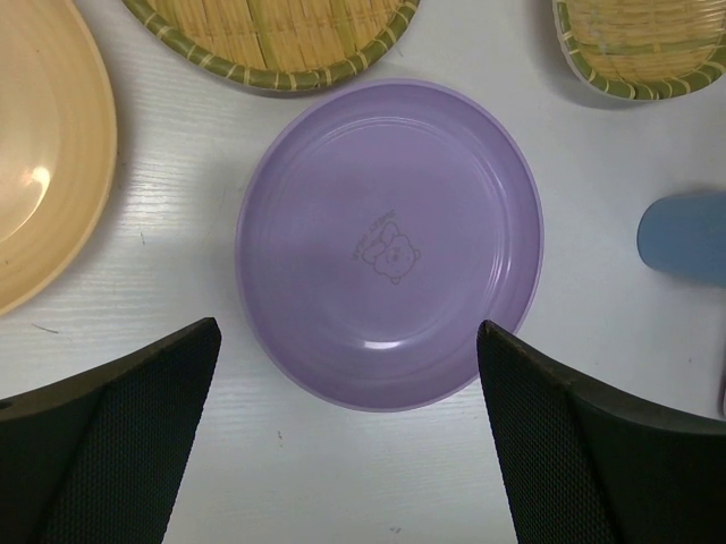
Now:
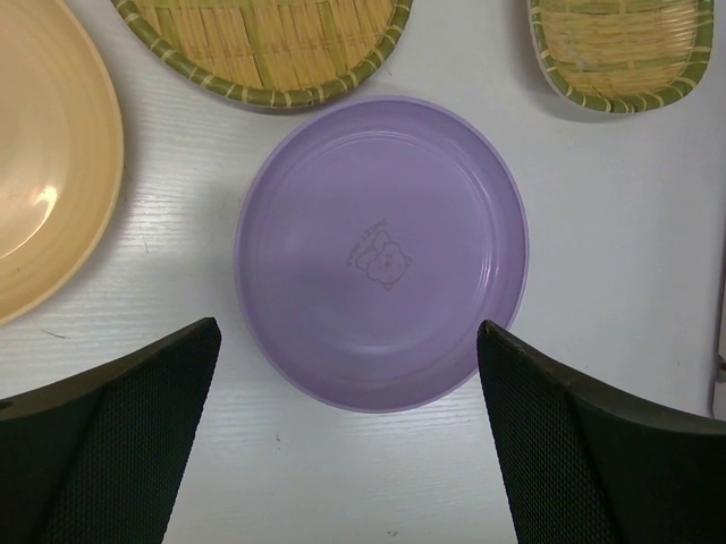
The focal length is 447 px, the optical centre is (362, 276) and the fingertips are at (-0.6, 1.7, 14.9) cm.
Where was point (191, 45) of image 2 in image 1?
[189, 22]
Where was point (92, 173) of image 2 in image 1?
[84, 161]
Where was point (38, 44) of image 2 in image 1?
[21, 18]
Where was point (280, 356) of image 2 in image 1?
[283, 353]
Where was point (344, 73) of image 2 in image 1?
[353, 53]
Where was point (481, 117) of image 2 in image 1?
[497, 103]
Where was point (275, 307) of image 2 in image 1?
[277, 301]
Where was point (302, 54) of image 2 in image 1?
[308, 33]
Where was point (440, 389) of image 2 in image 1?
[448, 387]
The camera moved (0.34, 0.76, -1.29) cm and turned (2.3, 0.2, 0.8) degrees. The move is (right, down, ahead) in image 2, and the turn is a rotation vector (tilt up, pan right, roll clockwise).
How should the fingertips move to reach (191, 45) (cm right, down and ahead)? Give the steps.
Same point in image 1: (189, 22)
Lens distortion: small
With the camera's turn undone = (189, 22) rotated by (-2.3, -0.2, -0.8) degrees = (188, 47)
Shift in x = 188 − 191 = -3 px, too small to triangulate
Depth by eye ≈ 23.5 cm
Right of the camera ≈ -9.1 cm
Down from the camera ≈ -12.3 cm
From the fingertips = (right, down, depth) − fingertips = (-9.1, -12.3, 23.5) − (-0.6, 1.7, 14.9) = (-8.5, -14.0, 8.6) cm
If I closed now, would that point be between the fingertips? no
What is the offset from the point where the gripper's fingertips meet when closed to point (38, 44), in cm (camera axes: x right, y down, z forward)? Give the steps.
Same point in image 1: (21, 18)
Lens distortion: small, but there's too little parallax to triangulate reliably
Depth by eye ≈ 21.9 cm
Right of the camera ≈ -16.1 cm
Down from the camera ≈ -11.5 cm
From the fingertips = (right, down, depth) − fingertips = (-16.1, -11.5, 21.9) − (-0.6, 1.7, 14.9) = (-15.5, -13.2, 7.0) cm
If I closed now, would that point be between the fingertips? no
